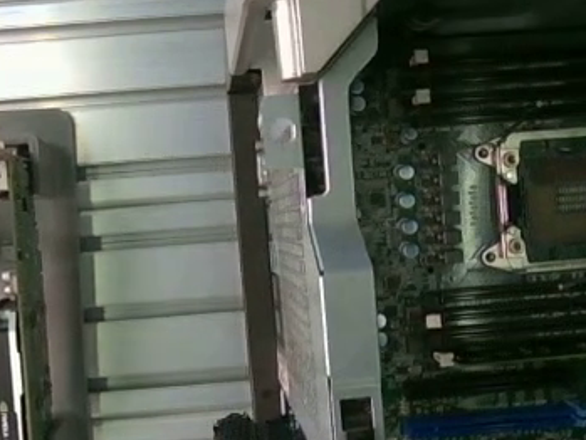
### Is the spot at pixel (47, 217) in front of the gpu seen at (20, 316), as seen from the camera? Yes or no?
No.

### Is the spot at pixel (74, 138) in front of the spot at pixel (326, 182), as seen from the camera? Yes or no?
No.

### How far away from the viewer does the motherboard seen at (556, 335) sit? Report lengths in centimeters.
37.1 centimetres.

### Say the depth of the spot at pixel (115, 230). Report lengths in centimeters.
36.2 centimetres.

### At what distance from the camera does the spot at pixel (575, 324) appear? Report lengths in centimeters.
37.2 centimetres.

